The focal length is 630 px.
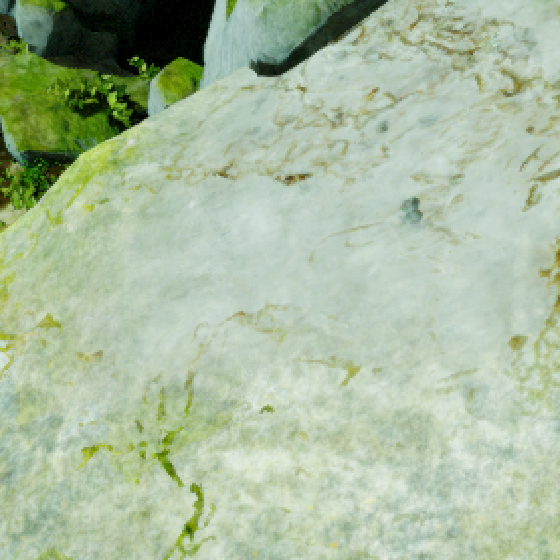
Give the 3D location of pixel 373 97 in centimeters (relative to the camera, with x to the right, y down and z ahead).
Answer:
(97, -185, 641)

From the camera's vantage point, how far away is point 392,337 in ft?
17.5

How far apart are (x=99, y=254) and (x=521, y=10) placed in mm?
5029

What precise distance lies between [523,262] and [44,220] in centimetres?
572

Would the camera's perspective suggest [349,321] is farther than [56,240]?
No

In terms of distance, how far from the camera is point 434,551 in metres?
4.80

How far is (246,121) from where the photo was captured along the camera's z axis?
707 centimetres

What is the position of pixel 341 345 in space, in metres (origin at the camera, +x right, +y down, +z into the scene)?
(0.56, 0.57, 5.49)

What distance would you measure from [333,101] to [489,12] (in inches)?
69.9

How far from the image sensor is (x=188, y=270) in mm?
6576

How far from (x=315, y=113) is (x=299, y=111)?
0.62 ft

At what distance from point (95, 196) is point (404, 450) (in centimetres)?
456

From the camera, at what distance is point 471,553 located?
4707 millimetres

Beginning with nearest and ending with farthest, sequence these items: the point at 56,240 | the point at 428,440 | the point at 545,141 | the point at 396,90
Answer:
the point at 428,440
the point at 545,141
the point at 396,90
the point at 56,240

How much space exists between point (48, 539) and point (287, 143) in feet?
14.6

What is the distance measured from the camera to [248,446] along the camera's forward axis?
554 centimetres

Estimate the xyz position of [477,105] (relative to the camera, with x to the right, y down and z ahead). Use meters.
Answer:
(1.88, -1.64, 5.82)

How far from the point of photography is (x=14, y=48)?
14209mm

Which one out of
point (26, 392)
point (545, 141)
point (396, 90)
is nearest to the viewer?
point (545, 141)

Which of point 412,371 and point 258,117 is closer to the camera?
point 412,371

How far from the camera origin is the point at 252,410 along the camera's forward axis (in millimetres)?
5620

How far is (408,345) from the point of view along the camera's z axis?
5.27 meters
